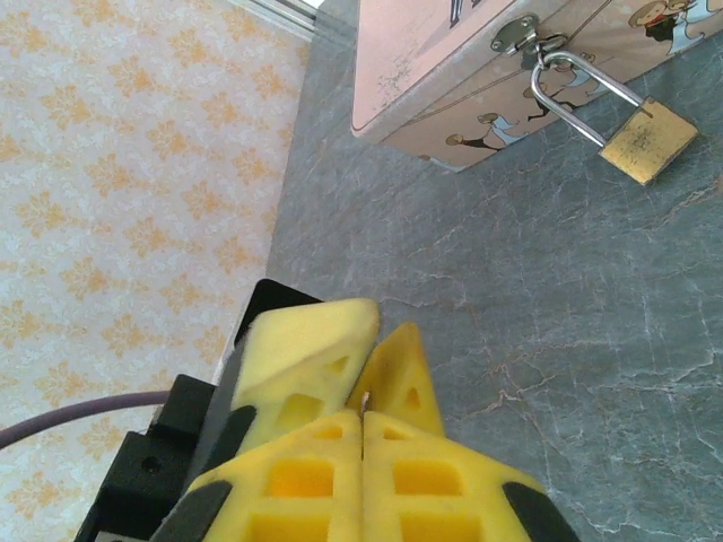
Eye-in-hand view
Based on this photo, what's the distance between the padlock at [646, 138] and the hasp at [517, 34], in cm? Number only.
7.2
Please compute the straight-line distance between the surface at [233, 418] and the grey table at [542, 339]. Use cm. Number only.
18.5
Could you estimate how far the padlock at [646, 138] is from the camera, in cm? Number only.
19.1
